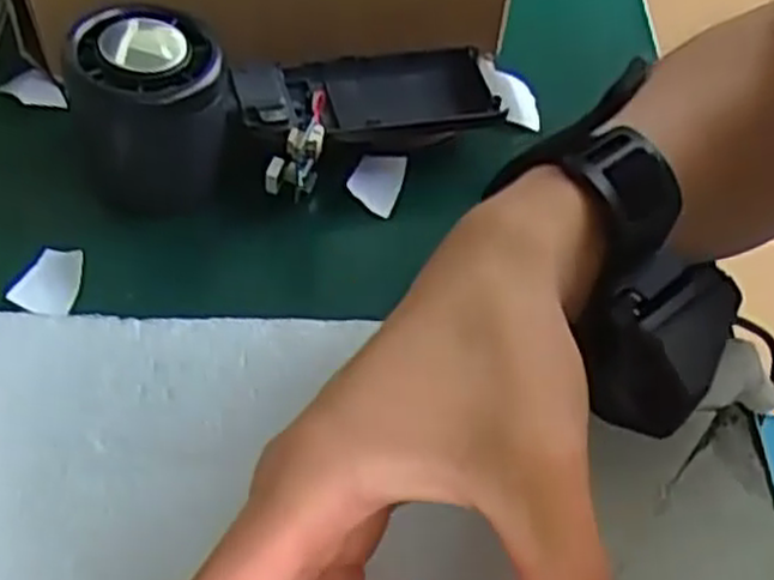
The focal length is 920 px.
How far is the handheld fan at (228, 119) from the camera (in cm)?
34.9
